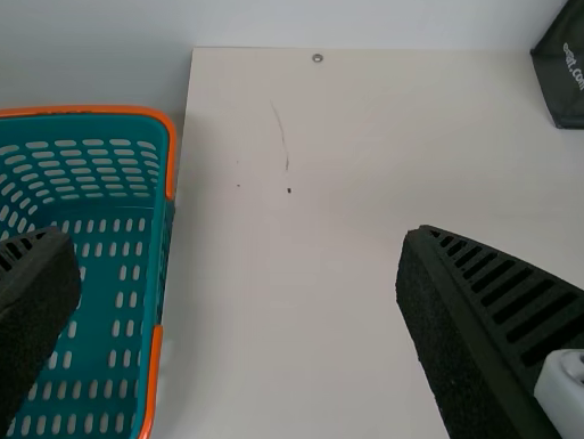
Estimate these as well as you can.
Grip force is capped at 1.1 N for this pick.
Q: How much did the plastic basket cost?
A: Can't tell its price from a photo.
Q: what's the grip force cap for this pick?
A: The grip force is capped at 1.1 N.
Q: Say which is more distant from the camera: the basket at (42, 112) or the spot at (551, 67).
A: the spot at (551, 67)
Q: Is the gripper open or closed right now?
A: The gripper is open, with its two jaws spread well apart.
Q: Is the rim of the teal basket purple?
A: No, the rim is orange.
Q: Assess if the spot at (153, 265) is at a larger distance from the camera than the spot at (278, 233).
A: nope
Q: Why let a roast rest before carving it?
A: Resting helps the meat hold on to its juices when you cut it.
